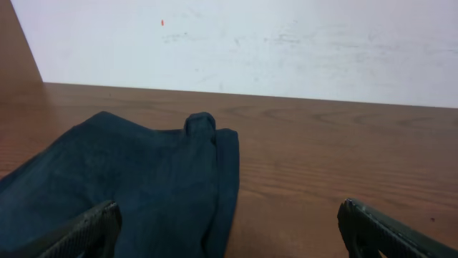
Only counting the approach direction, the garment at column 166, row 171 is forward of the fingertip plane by 18 centimetres.
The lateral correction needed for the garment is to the left.
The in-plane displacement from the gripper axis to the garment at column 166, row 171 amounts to 9 centimetres left and 11 centimetres down.
